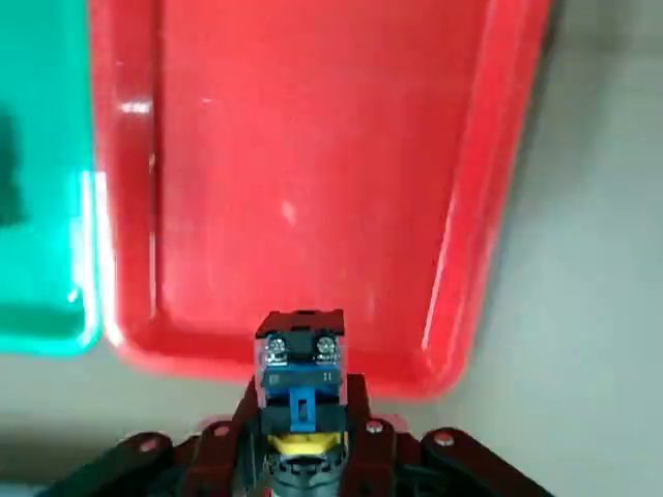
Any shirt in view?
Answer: nope
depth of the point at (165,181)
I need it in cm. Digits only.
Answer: 28.5
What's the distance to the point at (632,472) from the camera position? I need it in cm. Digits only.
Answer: 34.6
